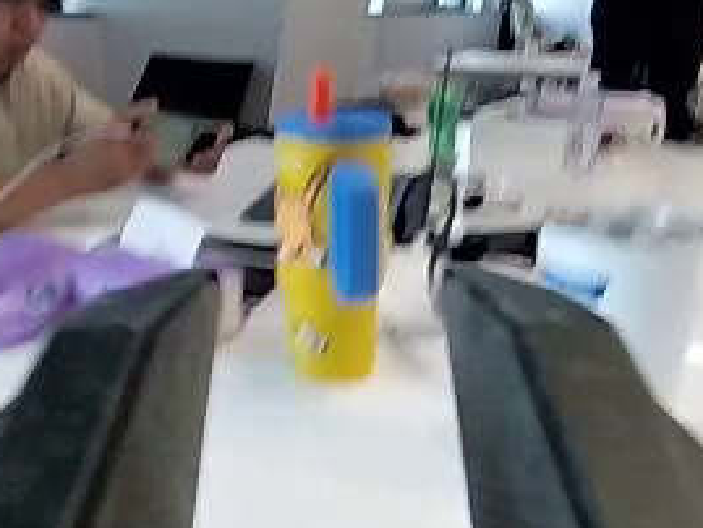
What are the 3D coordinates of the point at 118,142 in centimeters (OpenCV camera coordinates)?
(-28.5, -14.9, 95.5)

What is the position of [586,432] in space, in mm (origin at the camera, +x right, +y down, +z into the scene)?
(18, 13, 64)

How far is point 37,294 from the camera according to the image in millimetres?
660

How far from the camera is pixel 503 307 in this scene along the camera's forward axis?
80 mm

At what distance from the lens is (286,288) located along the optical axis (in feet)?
1.924

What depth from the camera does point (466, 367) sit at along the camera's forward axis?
8.6 centimetres

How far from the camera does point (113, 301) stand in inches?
3.13

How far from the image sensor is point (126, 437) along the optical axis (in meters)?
0.063

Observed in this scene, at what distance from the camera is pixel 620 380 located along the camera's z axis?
6.9 centimetres

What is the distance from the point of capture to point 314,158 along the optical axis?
534 mm

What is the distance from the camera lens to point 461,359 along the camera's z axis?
89 millimetres
